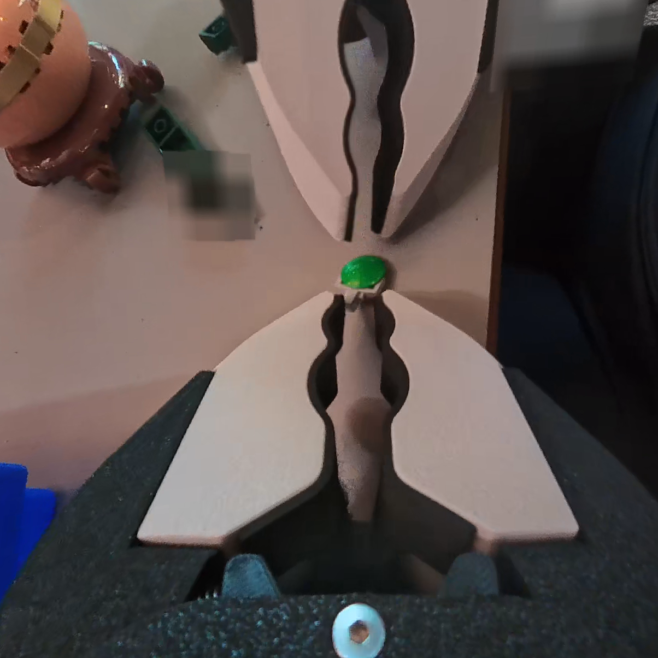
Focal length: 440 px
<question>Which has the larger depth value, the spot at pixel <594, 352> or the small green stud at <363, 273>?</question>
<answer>The spot at pixel <594, 352>.</answer>
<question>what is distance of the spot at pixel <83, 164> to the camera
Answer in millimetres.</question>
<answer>~218 millimetres.</answer>
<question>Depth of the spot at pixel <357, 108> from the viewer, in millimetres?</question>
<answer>~182 millimetres.</answer>
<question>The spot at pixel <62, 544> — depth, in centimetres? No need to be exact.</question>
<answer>~7 centimetres.</answer>
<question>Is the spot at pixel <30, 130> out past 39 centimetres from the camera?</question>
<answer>No.</answer>
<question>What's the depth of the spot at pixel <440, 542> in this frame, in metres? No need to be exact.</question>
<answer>~0.07 metres.</answer>
